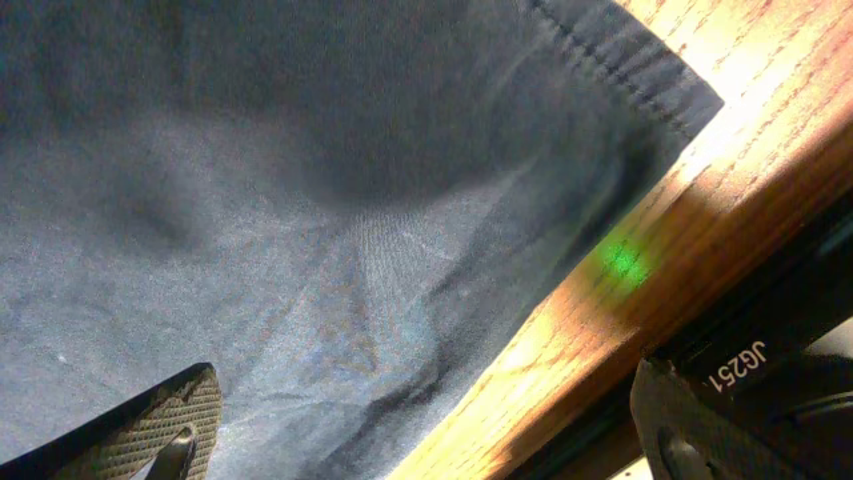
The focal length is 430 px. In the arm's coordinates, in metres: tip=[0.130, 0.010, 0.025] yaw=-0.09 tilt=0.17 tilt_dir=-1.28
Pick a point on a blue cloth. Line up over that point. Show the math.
Blue cloth: at (315, 179)
Where the gripper would land: (413, 276)
Error right in the image ≈ -0.025 m
Error up in the image ≈ 0.033 m
Image right, in the arm's axes = (cos(yaw), sin(yaw)) = (cos(-0.09), sin(-0.09)) = (0.996, -0.090)
Image up, in the arm's axes = (-sin(yaw), cos(yaw)) = (0.090, 0.996)
Move = error right × image right + error up × image up = -0.025 × (0.996, -0.090) + 0.033 × (0.090, 0.996) = (-0.022, 0.035) m
New position = tip + move = (0.130, 0.010) + (-0.022, 0.035) = (0.108, 0.045) m
Distance to move = √((-0.022)² + 0.035²) = 0.041 m
Lined up before moving (within 0.02 m)? 0.041 ≥ 0.02, so no
